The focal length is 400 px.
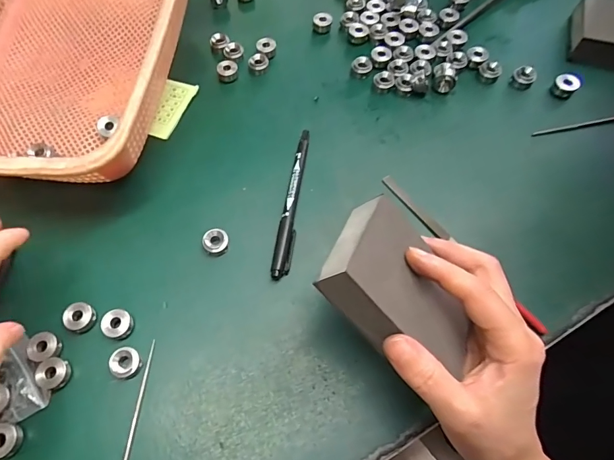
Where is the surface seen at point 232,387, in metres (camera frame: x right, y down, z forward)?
(-0.050, 0.105, 0.260)

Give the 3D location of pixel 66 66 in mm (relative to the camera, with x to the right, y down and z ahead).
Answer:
(-232, -157, 366)

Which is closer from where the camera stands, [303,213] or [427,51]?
[303,213]

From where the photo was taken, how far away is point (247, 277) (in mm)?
296

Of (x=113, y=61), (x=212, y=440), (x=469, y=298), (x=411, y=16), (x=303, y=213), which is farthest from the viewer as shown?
(x=411, y=16)

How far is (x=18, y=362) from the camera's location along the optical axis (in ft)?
0.83

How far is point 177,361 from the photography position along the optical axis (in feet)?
0.87

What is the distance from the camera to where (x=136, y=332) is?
0.27 metres

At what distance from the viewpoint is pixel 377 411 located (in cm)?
26.0

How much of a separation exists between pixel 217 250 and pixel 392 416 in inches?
6.50

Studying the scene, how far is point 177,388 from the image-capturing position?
0.26 metres

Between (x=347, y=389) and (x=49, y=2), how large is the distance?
0.45 meters

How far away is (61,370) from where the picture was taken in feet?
0.82

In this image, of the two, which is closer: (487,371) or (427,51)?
(487,371)

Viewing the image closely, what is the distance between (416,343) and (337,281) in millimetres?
50

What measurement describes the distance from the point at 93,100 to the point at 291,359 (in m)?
0.29

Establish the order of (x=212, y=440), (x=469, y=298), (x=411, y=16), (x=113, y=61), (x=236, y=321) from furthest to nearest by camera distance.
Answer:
1. (x=411, y=16)
2. (x=113, y=61)
3. (x=236, y=321)
4. (x=212, y=440)
5. (x=469, y=298)

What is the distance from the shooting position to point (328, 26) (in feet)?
1.36

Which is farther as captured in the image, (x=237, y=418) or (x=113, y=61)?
(x=113, y=61)

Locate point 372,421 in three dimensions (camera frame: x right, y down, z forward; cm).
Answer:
(4.1, 12.2, 25.7)

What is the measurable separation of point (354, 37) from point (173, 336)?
1.096ft

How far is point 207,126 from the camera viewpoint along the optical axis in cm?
35.7

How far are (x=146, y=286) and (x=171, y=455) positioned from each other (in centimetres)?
11.6
